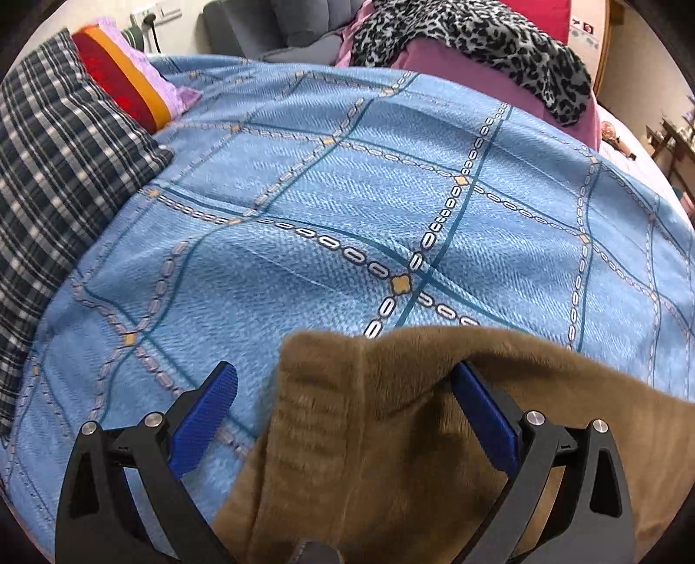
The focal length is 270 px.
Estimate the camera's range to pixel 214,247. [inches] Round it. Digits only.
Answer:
6
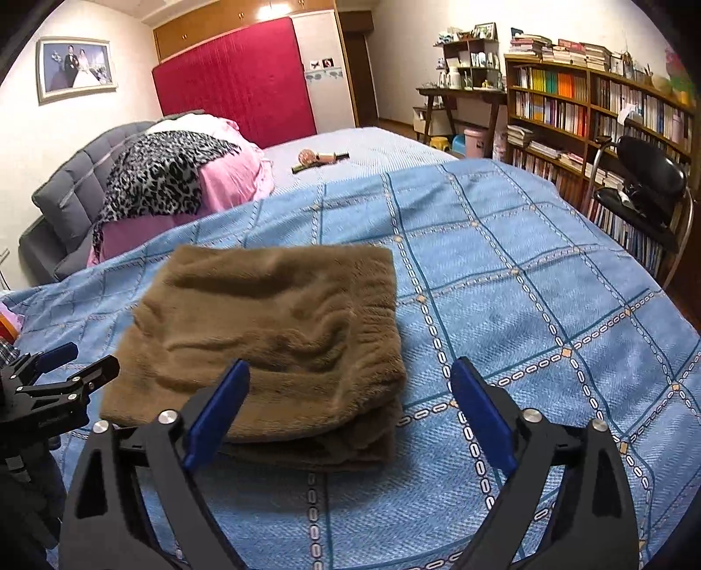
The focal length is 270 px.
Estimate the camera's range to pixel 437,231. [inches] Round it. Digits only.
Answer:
15
